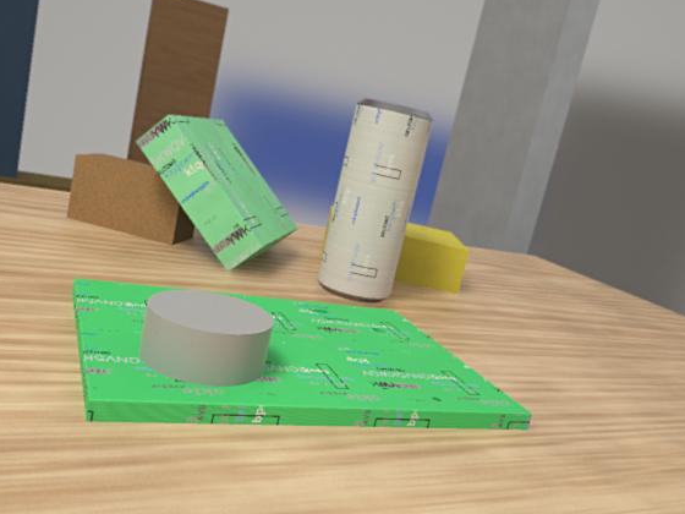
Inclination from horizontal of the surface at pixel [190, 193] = 90 degrees
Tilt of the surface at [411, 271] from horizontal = 90 degrees
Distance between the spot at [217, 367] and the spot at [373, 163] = 22 cm
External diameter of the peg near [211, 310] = 5 cm
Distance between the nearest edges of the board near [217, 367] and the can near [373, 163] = 3 cm
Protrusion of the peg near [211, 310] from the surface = 2 cm
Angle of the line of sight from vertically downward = 79 degrees
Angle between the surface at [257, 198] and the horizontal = 41 degrees
